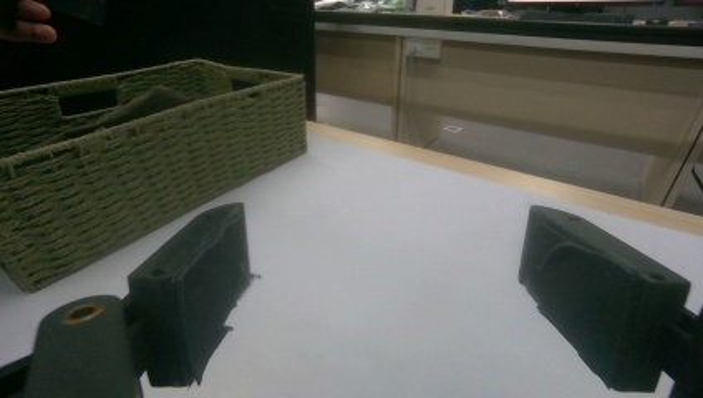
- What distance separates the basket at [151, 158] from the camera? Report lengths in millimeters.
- ~360mm
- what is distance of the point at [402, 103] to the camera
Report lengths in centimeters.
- ~179.6cm
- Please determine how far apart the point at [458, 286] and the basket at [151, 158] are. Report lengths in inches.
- ~12.6in
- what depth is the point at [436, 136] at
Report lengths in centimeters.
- ~241.2cm
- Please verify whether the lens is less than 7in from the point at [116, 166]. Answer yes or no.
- no
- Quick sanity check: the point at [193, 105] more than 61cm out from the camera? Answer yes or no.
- no
